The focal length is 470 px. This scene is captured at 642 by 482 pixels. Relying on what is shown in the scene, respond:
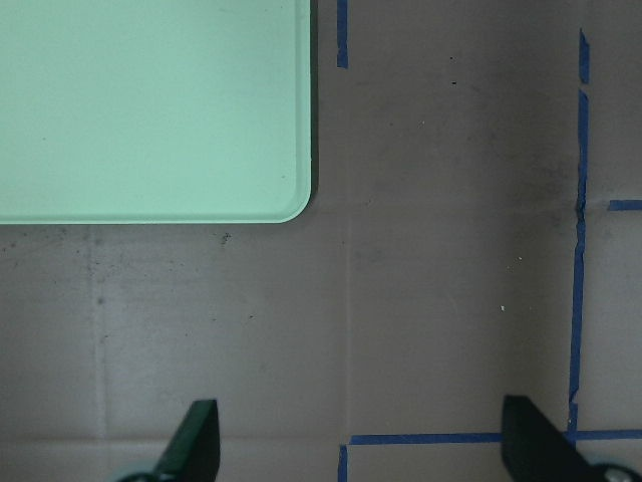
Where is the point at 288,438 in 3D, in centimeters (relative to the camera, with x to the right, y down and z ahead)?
(-3.5, 19.8, 46.7)

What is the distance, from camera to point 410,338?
18.22 inches

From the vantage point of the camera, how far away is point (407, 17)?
1.452 ft

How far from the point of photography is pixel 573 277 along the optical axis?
461 mm

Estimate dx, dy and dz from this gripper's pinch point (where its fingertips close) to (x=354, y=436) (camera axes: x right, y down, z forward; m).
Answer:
(0.020, 0.138, 0.308)

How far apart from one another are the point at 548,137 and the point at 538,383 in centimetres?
24.4

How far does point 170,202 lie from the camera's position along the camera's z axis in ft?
1.471

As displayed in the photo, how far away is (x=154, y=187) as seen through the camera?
44.7cm

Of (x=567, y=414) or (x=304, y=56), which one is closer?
(x=304, y=56)

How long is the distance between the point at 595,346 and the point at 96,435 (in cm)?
50.6

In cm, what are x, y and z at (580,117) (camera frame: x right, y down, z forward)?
(24.9, -11.9, 45.1)

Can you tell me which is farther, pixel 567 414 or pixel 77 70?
pixel 567 414

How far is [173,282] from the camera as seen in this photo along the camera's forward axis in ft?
1.493

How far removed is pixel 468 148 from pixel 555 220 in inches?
4.38

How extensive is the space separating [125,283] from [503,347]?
37.7 cm

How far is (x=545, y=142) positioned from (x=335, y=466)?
15.03 inches

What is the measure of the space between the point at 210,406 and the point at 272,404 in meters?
0.344

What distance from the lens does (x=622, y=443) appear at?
0.474 metres

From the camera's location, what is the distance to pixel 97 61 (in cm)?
43.5

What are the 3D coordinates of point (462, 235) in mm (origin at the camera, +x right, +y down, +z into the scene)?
(137, -5, 457)

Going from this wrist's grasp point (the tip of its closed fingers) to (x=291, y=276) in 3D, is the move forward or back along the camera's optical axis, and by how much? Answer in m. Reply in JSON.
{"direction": "forward", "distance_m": 0.297}

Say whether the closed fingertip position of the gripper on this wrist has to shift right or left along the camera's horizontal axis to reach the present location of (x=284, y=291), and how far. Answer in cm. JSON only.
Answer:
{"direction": "left", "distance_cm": 5.0}

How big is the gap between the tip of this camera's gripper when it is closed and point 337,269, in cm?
29.9

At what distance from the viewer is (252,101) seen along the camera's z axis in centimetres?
44.4
